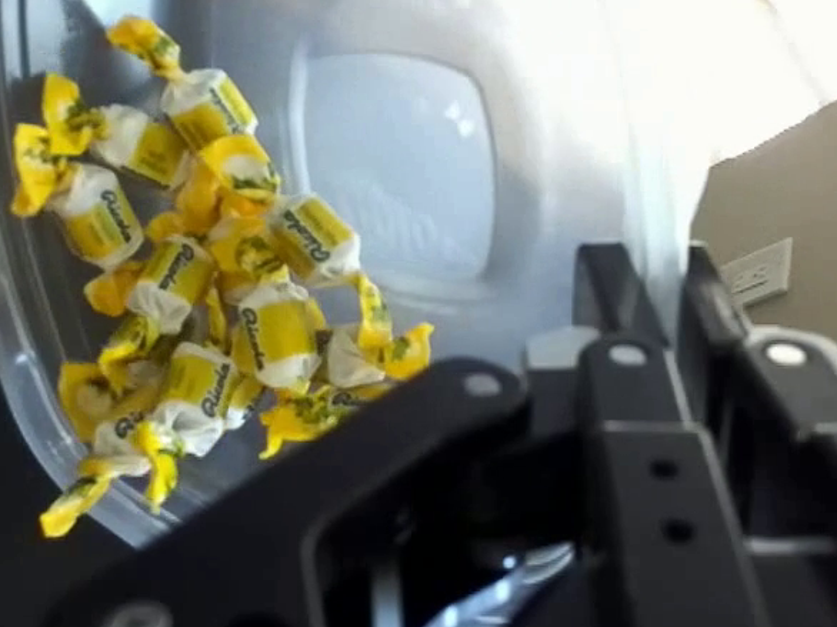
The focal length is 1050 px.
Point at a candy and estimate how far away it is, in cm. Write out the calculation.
Position in the image: (314, 237)
Edges: (276, 202), (347, 276)
Size in the image = √((347 - 276)² + (276 - 202)²) = 103 px
Real size ≈ 2.0 cm
Depth = focal length × real size / size in the image = 1050 × 2.0 / 103 = 20.4 cm
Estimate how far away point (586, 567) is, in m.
0.094
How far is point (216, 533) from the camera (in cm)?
9.7
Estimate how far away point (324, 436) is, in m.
0.112
